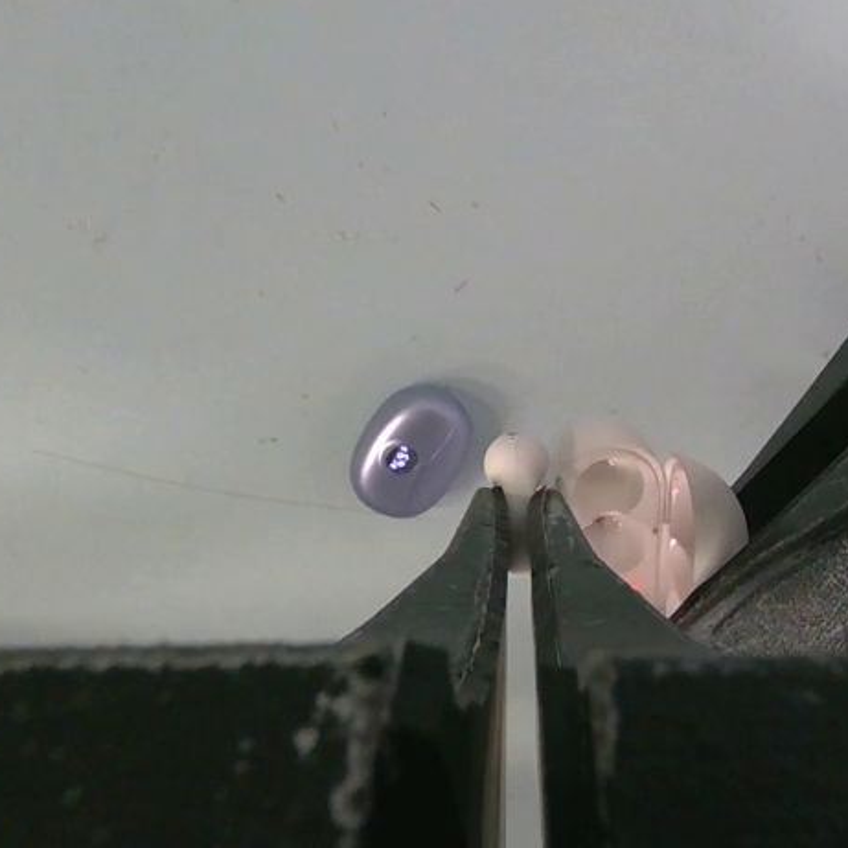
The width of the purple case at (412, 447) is 49 mm.
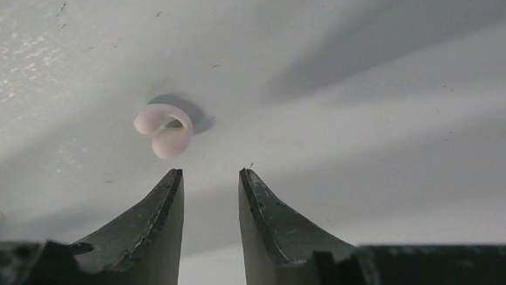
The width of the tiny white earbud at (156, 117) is 28 mm.
